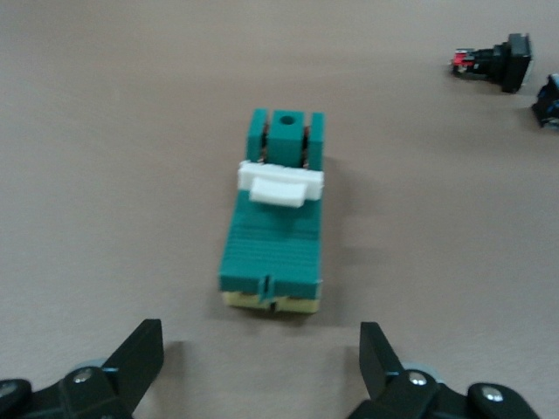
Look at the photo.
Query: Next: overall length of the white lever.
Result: About 3.8 cm.
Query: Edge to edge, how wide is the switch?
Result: About 4.2 cm.
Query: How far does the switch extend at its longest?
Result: About 10.8 cm.
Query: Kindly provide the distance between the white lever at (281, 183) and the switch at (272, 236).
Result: About 2.4 cm.
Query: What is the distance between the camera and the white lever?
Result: About 15.1 cm.
